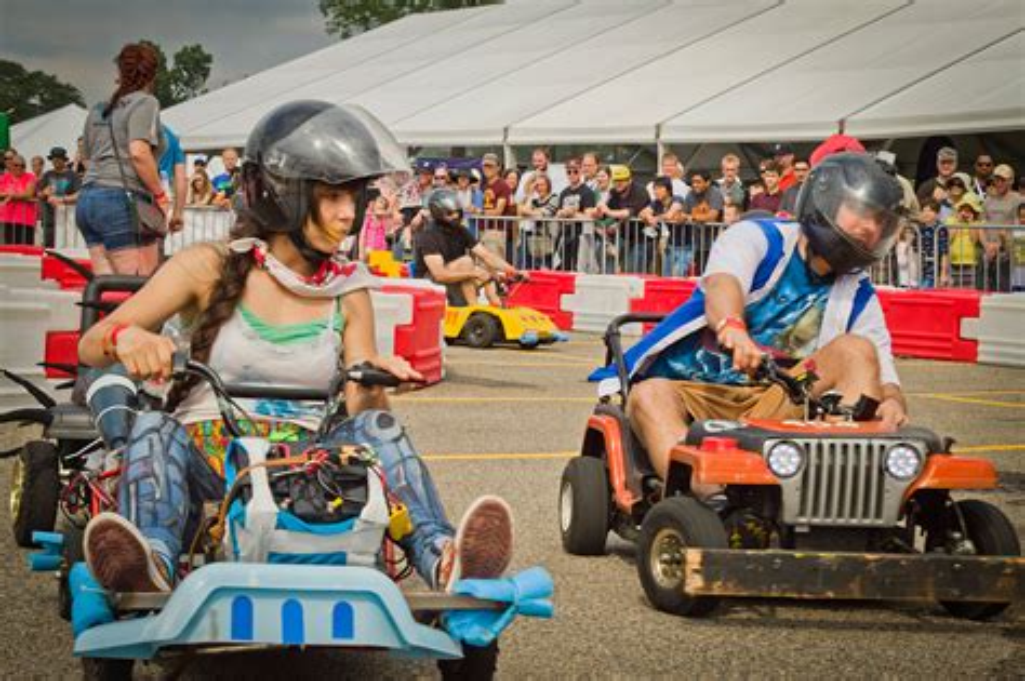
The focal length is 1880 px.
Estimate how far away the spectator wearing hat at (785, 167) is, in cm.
1437.5
